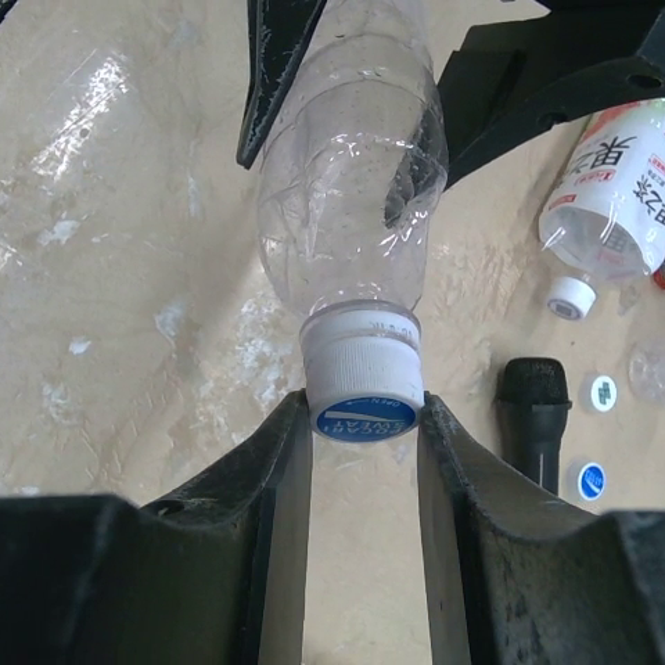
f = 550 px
Can you tell me which is farther away, the blue cap at (x=592, y=477) or the white cap at (x=362, y=352)? blue cap
how wide the white cap at (x=362, y=352) is? Answer in cm. Number only. 2.8
Roughly how far is the bottle at (x=355, y=148) from the black microphone at (x=534, y=405) in the actual scene? Answer in cm. Number only. 25.8
Estimate the distance that separates the white cap at (x=362, y=352) and the blue cap at (x=592, y=477). Answer in cm. Number only. 35.3
